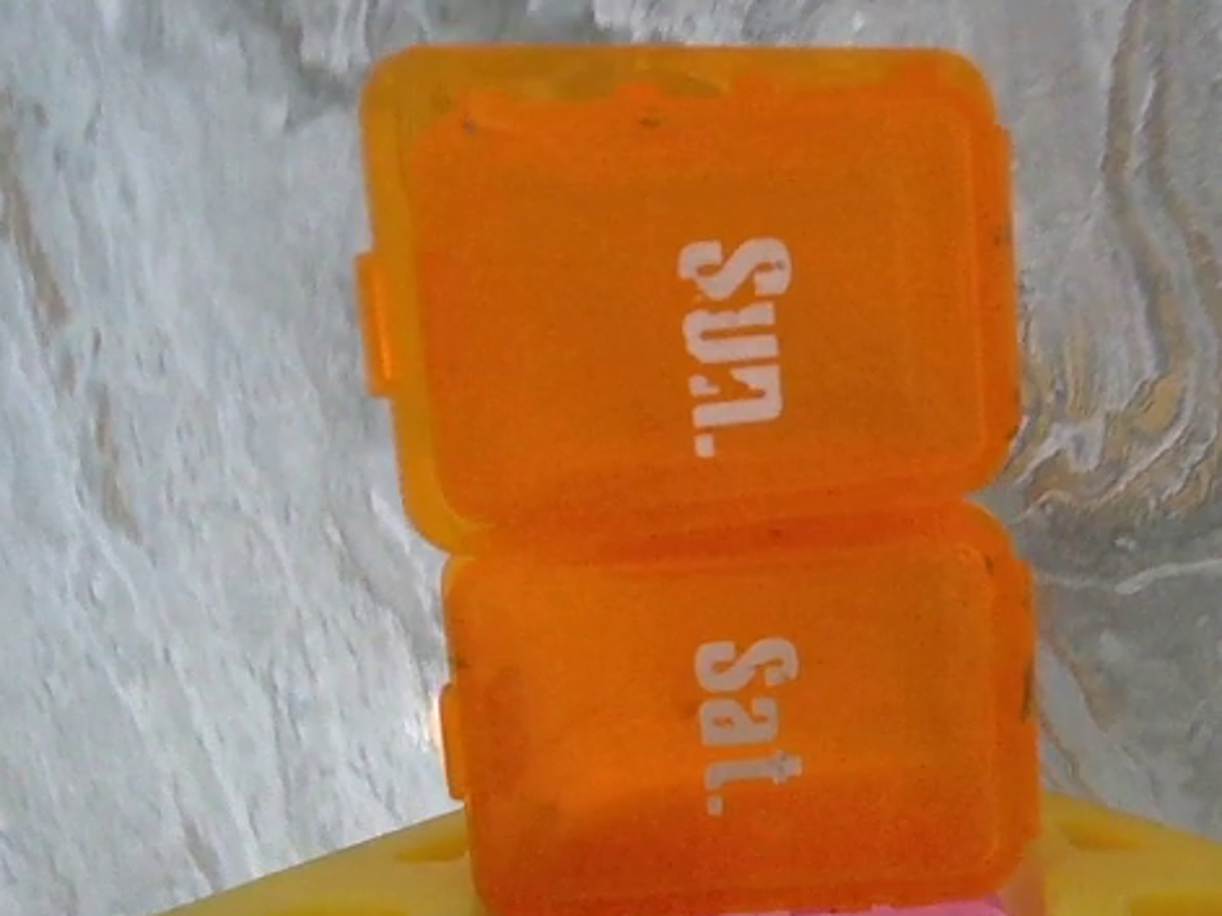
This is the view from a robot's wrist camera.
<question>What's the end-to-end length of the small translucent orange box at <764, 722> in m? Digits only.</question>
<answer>0.040</answer>
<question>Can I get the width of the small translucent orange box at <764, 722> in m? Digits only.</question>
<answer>0.026</answer>
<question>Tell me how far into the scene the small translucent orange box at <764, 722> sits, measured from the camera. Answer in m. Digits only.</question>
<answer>0.068</answer>
